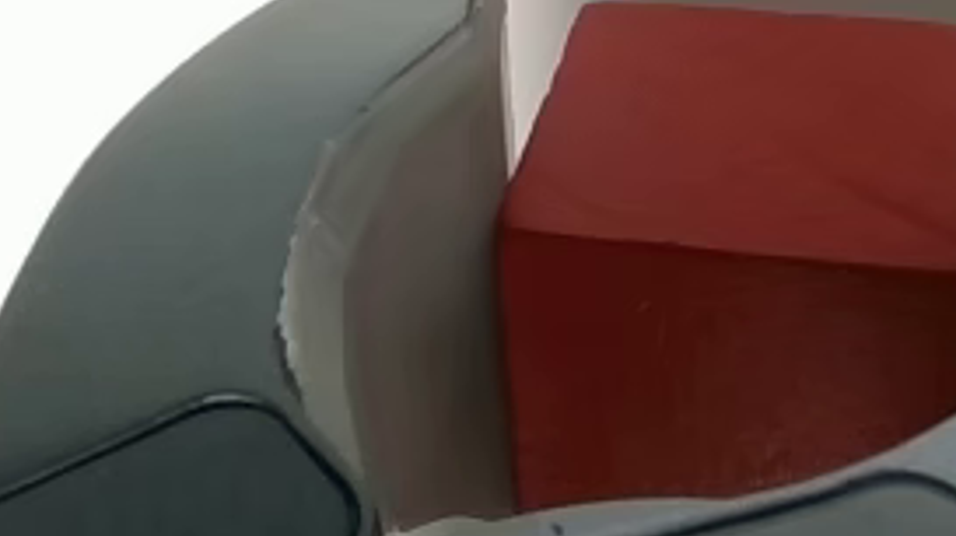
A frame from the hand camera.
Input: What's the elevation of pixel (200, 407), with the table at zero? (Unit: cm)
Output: Measured up from the table, pixel (200, 407) is at 12.7 cm.
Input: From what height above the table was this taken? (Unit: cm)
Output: The lens's height over the table is 17.8 cm.
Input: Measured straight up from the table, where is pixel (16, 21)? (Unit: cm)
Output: Pixel (16, 21) is 0.0 cm above the table.
